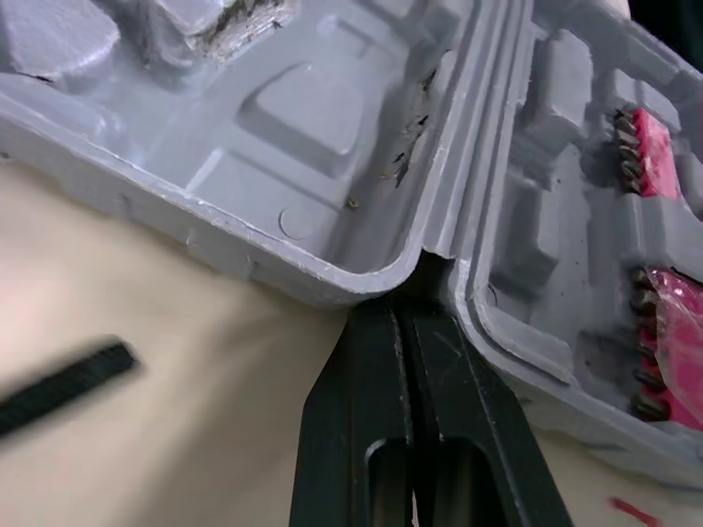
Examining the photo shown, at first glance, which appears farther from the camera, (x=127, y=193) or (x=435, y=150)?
(x=435, y=150)

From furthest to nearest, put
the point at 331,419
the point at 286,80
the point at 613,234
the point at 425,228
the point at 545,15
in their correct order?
the point at 545,15 → the point at 613,234 → the point at 286,80 → the point at 425,228 → the point at 331,419

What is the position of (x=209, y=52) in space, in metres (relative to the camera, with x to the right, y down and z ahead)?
(-0.033, -0.050, 0.098)

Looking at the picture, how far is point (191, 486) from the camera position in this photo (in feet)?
0.24

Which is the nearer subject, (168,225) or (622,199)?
(168,225)

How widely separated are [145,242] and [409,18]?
0.12 meters

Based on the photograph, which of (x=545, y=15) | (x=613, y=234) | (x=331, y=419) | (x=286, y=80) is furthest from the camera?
(x=545, y=15)

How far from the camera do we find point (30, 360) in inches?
2.79

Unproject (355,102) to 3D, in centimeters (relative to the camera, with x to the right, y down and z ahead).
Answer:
(0.0, -4.5, 11.5)

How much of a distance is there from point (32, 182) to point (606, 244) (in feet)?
0.49

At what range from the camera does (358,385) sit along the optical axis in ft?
0.21

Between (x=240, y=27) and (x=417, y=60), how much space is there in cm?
6.0

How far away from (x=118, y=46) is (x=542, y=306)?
4.66 inches

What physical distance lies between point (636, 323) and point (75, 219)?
0.14 m

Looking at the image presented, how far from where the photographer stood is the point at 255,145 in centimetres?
10.1

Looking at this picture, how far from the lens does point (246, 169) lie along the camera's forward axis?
3.83 inches

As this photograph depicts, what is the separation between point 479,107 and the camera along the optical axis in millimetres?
114

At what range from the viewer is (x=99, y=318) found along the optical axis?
78 millimetres

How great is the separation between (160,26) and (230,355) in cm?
7.0

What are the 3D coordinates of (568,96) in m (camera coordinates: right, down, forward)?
(0.071, -0.058, 0.142)

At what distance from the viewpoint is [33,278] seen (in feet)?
0.25

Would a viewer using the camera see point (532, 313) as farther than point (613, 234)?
No

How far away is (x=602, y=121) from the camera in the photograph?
0.16 meters
